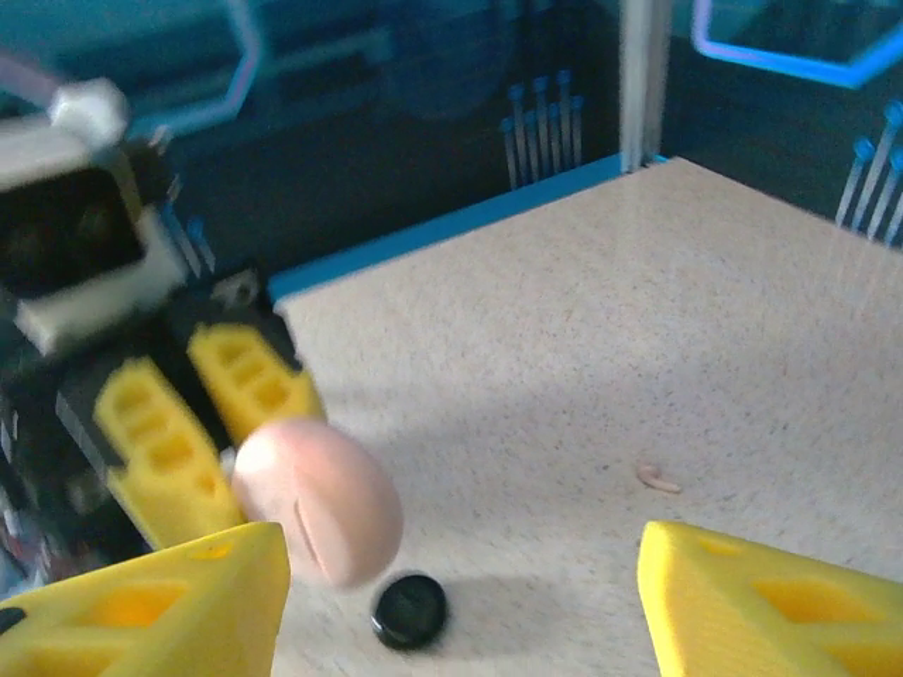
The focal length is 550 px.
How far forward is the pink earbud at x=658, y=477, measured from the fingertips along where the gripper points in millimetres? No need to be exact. It's 254 millimeters.
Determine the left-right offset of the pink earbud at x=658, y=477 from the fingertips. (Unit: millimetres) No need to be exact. I'd say 149 millimeters to the right.
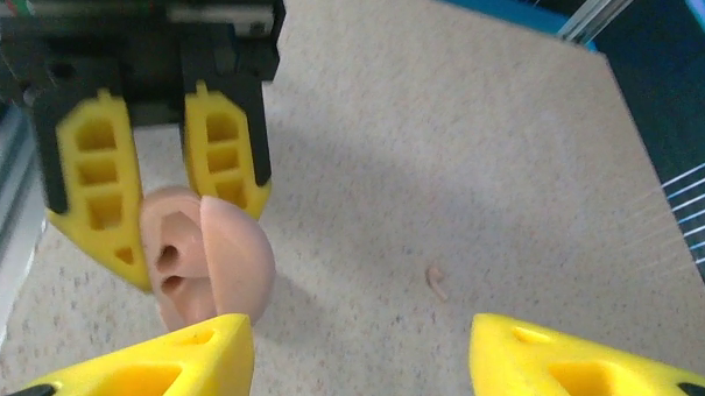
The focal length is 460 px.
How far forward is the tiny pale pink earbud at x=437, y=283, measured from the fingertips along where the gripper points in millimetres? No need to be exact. It's 260 millimeters.
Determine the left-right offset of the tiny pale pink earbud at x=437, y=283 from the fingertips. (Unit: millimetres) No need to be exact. I'd say 73 millimeters to the right.
